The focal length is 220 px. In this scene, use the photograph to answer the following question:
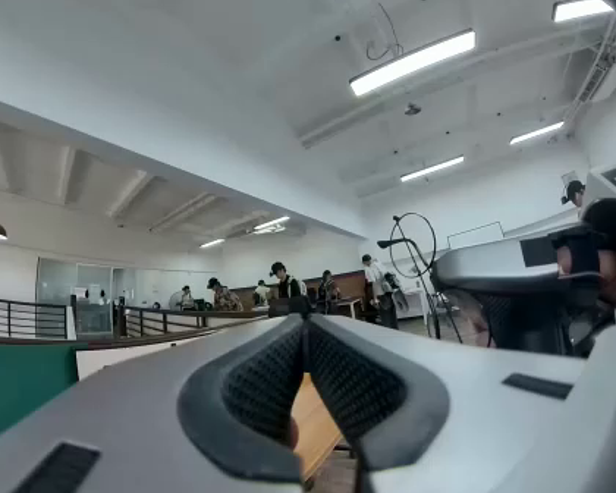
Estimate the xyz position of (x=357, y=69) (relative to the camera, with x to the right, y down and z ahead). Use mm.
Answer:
(636, -2141, 2135)

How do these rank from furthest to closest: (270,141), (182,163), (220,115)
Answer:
(270,141), (220,115), (182,163)

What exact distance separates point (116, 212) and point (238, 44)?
498.2 centimetres

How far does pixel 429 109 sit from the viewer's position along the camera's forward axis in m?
2.794

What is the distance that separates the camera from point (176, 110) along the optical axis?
145.3cm

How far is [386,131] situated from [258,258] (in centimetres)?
424.8

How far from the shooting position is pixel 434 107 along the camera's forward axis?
9.056 feet

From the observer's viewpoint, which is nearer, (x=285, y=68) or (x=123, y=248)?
(x=285, y=68)

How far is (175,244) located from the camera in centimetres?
542.9

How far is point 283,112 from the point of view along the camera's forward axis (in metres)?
2.742

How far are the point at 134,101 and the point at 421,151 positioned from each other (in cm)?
462.9

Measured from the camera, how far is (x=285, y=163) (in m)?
2.775

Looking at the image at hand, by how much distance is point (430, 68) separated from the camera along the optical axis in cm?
191.8

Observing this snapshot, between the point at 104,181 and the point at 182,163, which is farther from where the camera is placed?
the point at 104,181

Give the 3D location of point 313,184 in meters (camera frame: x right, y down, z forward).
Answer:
(0.085, -0.978, 3.351)

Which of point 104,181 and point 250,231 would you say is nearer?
point 104,181

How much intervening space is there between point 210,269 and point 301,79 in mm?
4927

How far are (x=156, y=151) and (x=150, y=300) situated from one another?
16.244 feet

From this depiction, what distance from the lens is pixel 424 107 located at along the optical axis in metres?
2.769

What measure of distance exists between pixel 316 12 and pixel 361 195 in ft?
13.887

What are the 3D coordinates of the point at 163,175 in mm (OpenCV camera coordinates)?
(-1150, -532, 1479)

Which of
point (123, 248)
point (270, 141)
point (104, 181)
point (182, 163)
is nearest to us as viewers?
point (182, 163)

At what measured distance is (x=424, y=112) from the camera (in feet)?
9.386
